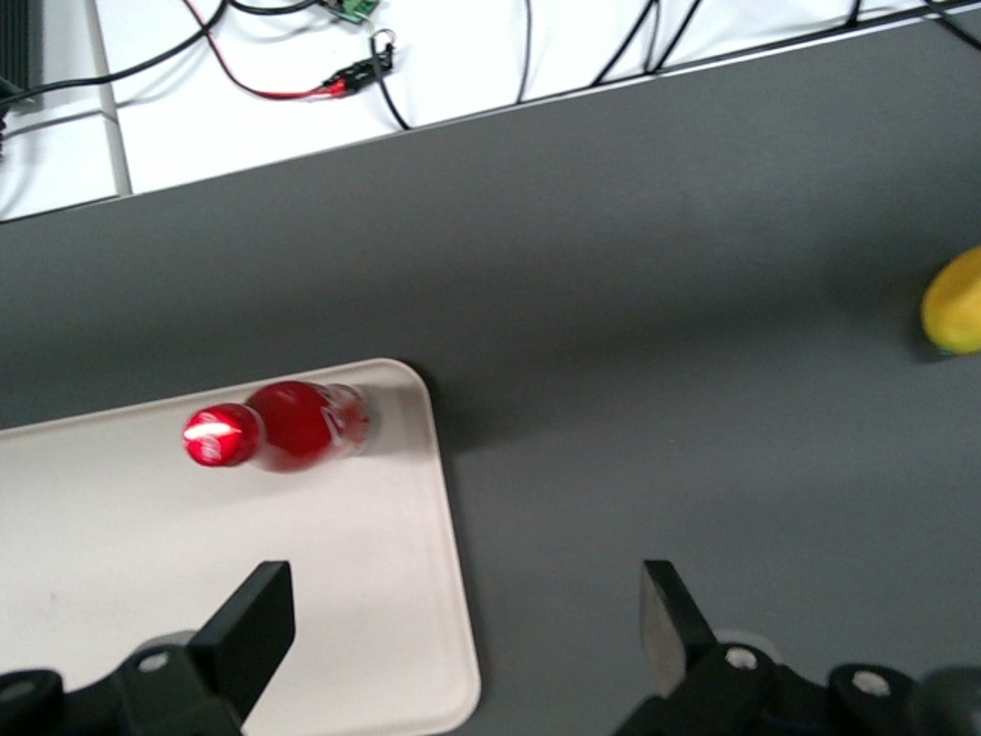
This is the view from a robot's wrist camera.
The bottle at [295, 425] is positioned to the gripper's left.
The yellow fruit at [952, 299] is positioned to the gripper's right.
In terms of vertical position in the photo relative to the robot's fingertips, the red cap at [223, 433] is further up.
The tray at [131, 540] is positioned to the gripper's left.
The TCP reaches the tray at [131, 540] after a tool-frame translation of 0.265 m to the left, 0.110 m down and 0.268 m forward.
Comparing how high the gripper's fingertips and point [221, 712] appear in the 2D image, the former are higher.
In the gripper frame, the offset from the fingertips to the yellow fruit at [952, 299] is 0.311 m to the right, 0.068 m up and 0.246 m forward.
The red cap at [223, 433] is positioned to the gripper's left.
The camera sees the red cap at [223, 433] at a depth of 0.249 m.
